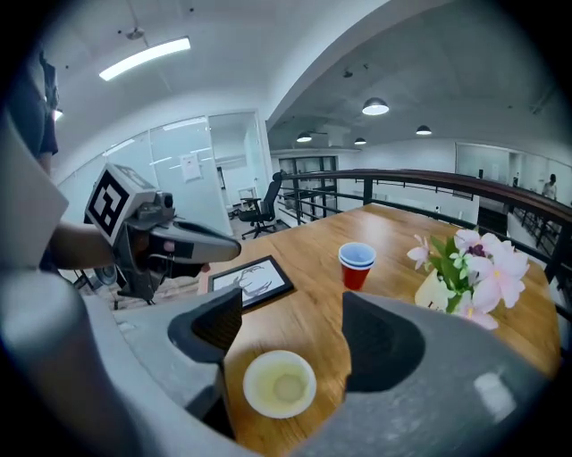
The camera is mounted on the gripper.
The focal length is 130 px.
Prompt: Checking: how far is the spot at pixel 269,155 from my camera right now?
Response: 2.54m

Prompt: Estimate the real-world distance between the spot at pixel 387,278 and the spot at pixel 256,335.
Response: 0.32m

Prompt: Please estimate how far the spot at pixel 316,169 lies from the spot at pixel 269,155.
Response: 4.39m

